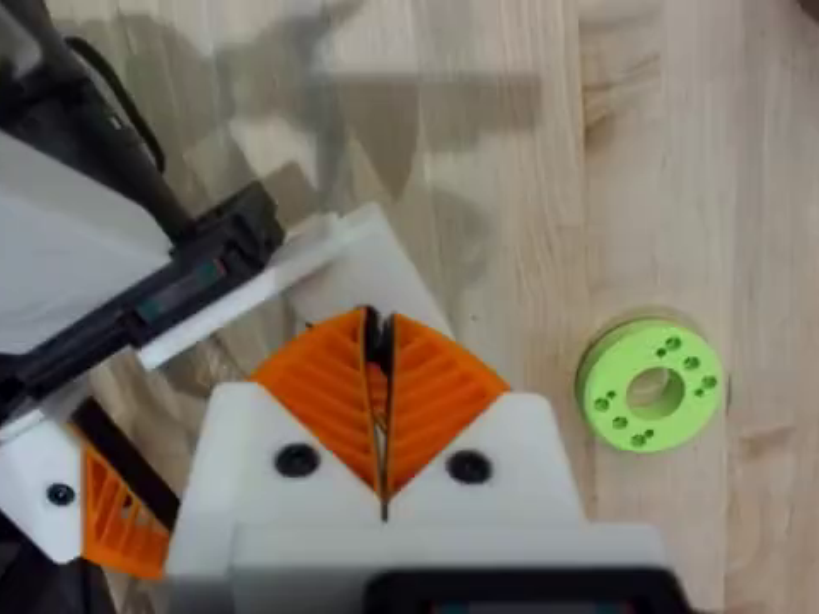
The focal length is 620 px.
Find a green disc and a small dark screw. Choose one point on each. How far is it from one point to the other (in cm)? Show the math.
Green disc: pixel (650, 376), depth ≈ 40.9 cm
Small dark screw: pixel (297, 457), depth ≈ 12.2 cm
Offset in the image plane ≈ 20.0 cm
Depth offset = 40.9 − 12.2 = 28.7 cm
Total distance = √(offset in the image plane² + depth offset²) = √(20.0² + 28.7²) = 35.0 cm
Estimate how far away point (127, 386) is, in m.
0.407
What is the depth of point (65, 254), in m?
0.154
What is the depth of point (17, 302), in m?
0.158
